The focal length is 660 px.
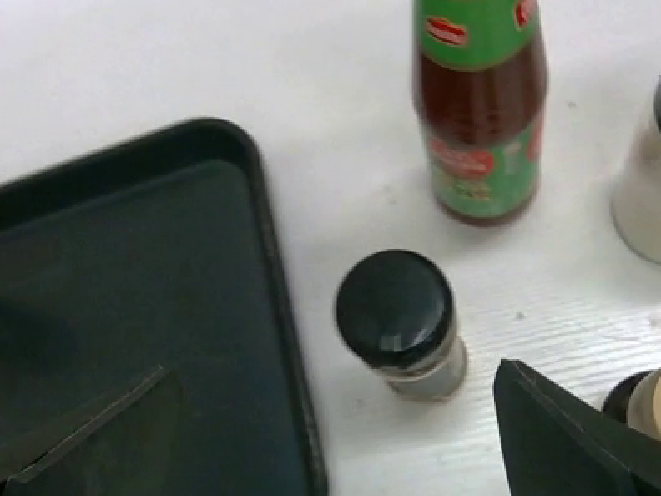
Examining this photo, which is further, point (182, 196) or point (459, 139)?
point (182, 196)

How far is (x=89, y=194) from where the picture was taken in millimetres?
393

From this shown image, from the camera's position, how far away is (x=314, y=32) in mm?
402

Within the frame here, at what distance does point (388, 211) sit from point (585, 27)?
0.488 ft

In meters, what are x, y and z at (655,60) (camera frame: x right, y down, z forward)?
(0.170, -0.098, 0.343)

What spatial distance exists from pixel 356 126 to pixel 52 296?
198mm

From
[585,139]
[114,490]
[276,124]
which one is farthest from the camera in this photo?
[276,124]

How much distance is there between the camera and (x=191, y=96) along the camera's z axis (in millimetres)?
407

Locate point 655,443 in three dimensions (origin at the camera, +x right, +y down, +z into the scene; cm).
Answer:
(4.7, 2.8, 9.1)

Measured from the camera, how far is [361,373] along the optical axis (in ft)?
1.050

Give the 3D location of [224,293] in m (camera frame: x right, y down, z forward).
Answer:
(-0.056, 0.024, 0.353)

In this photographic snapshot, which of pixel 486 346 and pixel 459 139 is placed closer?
pixel 459 139

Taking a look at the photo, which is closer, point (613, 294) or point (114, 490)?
point (114, 490)

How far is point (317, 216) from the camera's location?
0.357 m

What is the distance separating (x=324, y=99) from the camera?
0.383 meters

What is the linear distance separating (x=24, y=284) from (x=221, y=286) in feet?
0.406

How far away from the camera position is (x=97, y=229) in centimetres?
38.8

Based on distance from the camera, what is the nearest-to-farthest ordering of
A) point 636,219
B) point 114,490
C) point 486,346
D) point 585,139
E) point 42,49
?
point 114,490, point 636,219, point 486,346, point 585,139, point 42,49

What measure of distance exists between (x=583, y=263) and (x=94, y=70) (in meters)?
0.323

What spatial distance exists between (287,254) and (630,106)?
0.636 feet

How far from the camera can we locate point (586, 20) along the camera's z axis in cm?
36.1

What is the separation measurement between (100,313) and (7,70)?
19.7 cm

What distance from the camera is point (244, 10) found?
0.422m
